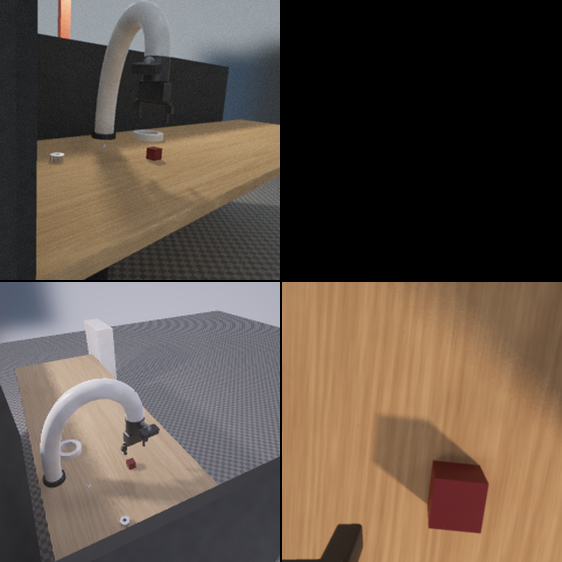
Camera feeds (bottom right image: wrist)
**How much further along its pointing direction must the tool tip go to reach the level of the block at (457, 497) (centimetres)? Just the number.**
8.3

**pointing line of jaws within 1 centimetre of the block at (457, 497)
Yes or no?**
No

